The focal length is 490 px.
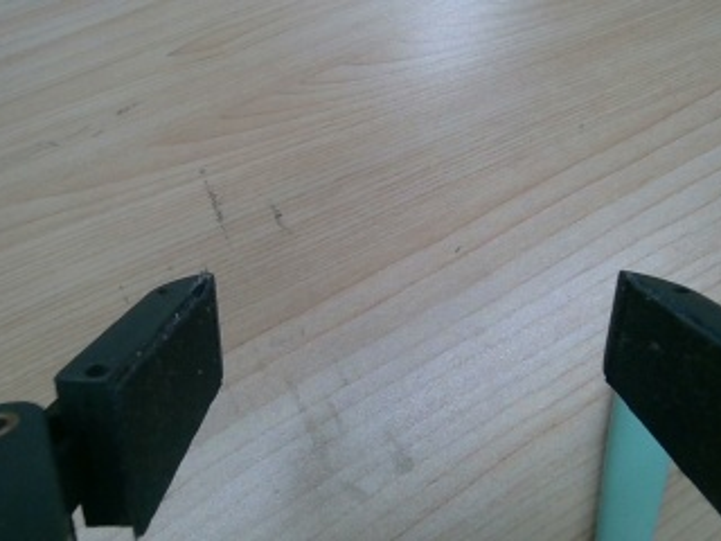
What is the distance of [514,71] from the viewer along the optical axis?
22.2 cm

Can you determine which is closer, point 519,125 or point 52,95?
point 519,125

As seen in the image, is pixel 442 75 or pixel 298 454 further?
pixel 442 75

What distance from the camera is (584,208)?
0.185 meters

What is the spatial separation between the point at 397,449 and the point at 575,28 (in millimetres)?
212

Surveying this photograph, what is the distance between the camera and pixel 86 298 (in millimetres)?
181

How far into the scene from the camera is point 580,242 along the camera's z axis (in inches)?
7.01

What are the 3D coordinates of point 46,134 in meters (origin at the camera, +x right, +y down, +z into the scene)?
(-0.144, -0.063, 0.223)

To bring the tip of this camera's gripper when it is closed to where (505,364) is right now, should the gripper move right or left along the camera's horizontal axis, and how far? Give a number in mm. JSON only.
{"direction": "right", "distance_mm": 37}

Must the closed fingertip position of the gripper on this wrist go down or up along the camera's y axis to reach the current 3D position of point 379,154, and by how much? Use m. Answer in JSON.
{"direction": "up", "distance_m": 0.056}

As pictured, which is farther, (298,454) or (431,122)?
(431,122)

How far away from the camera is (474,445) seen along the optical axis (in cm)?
14.7

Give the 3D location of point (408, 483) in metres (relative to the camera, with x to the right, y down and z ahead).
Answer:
(0.014, 0.063, 0.144)

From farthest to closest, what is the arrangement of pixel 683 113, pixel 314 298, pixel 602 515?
pixel 683 113 → pixel 314 298 → pixel 602 515

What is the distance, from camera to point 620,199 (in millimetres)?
185

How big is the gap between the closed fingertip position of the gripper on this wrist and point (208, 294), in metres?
0.044

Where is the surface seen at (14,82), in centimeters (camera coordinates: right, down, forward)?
(-17.2, -9.3, 24.1)

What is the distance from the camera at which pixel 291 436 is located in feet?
0.501

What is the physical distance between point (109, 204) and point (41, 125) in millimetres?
65

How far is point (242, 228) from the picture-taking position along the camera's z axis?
0.626 feet

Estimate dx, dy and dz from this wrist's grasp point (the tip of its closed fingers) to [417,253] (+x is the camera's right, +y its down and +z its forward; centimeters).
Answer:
(1.1, -1.4, 6.7)

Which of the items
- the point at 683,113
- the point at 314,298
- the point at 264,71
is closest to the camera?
the point at 314,298

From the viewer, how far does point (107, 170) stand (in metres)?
0.210

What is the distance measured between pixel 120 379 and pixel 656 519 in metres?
0.142

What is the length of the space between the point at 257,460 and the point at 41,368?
3.36 inches

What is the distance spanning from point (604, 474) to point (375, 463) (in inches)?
2.60

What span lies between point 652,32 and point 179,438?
0.264 m
